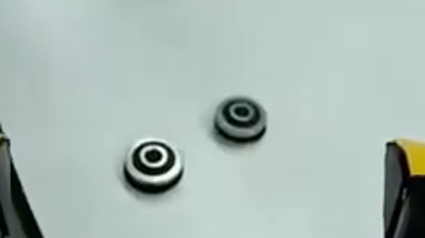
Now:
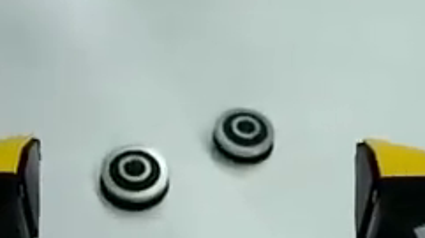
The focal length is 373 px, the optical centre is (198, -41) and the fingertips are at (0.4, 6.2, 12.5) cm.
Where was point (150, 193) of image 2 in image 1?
[168, 176]
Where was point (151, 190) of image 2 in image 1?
[168, 174]
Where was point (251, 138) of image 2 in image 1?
[247, 121]
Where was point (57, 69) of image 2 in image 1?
[63, 74]
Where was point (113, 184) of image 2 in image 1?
[136, 170]
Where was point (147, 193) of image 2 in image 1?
[165, 177]
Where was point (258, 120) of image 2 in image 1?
[251, 105]
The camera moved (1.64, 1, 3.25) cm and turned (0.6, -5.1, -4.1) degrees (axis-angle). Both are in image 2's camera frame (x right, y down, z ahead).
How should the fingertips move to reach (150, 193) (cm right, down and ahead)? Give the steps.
In image 1: (168, 176)
Lens distortion: noticeable, but triangulation still works here
Without the rotation = (168, 176) rotated by (-0.6, 5.1, 4.1) degrees = (186, 179)
Disparity in x = 186 - 150 = 36 px
Pixels from centre = 186 - 198 = -12 px
Depth = (focal length * move right - pixels from centre * move ahead) / disparity = (373 * 1.64 - (-12) * 3.25) / 36 = (611.72 - (-39)) / 36 = 650.72 / 36 = 18.1 cm
Right of the camera ~ -2.7 cm
Down from the camera ~ 13.3 cm
From the fingertips = (right, down, depth) - fingertips = (-2.7, 13.3, 18.1) - (0.4, 6.2, 12.5) = (-3.1, 7.1, 5.6) cm
Between the fingers? no
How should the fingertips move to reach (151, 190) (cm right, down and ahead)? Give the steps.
In image 1: (168, 174)
Lens distortion: noticeable, but triangulation still works here
Without the rotation = (168, 174) rotated by (-0.6, 5.1, 4.1) degrees = (186, 177)
Disparity in x = 186 - 151 = 35 px
Pixels from centre = 186 - 198 = -12 px
Depth = (focal length * move right - pixels from centre * move ahead) / disparity = (373 * 1.64 - (-12) * 3.25) / 35 = (611.72 - (-39)) / 35 = 650.72 / 35 = 18.6 cm
Right of the camera ~ -2.7 cm
Down from the camera ~ 13.4 cm
From the fingertips = (right, down, depth) - fingertips = (-2.7, 13.4, 18.6) - (0.4, 6.2, 12.5) = (-3.1, 7.2, 6.1) cm
Between the fingers? no
